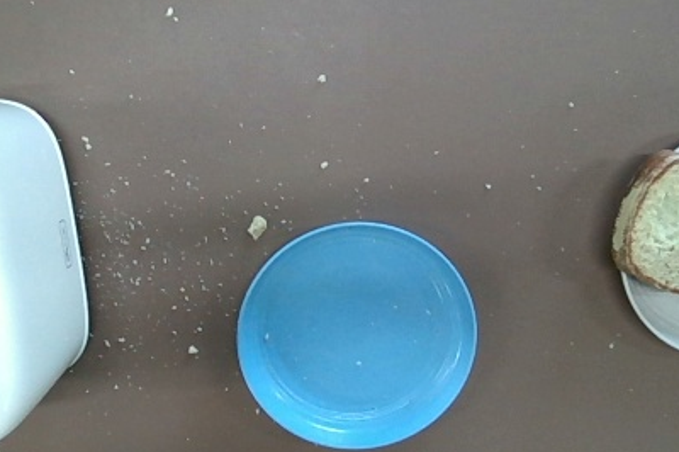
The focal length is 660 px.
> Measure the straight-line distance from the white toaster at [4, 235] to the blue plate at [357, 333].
29.8 centimeters
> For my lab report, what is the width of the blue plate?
20.0 centimeters
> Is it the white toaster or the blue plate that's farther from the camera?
the blue plate
